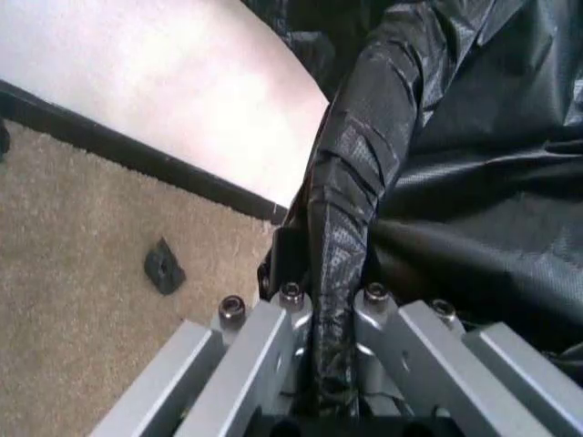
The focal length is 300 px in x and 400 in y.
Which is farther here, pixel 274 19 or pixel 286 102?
pixel 286 102

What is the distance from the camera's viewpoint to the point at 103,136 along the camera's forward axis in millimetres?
419

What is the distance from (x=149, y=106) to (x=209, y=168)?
131 millimetres

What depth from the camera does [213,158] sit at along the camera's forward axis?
0.485m

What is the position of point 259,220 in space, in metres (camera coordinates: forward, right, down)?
(0.642, -0.064, 0.000)

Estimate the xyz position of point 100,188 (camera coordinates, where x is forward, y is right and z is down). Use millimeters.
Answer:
(440, -281, -37)

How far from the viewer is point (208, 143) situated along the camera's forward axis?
18.00 inches

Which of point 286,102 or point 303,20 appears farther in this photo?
point 286,102

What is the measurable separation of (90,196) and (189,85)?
0.198 meters

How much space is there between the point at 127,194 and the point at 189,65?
0.205m

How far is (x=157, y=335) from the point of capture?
452 millimetres

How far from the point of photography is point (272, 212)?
2.054ft

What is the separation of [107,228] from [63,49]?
0.189 meters

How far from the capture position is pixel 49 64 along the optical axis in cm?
33.1

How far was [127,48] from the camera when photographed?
33.0cm

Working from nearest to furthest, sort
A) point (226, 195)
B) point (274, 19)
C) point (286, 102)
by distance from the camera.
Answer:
1. point (274, 19)
2. point (286, 102)
3. point (226, 195)

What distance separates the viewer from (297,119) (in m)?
0.443

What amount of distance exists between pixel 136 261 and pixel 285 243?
0.415 metres

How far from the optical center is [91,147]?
43.4cm

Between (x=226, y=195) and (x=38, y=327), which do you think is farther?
(x=226, y=195)

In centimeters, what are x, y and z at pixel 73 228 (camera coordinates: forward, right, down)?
(40.5, -29.6, 0.8)

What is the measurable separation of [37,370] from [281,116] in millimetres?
384

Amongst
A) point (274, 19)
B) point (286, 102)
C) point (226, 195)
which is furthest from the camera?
point (226, 195)
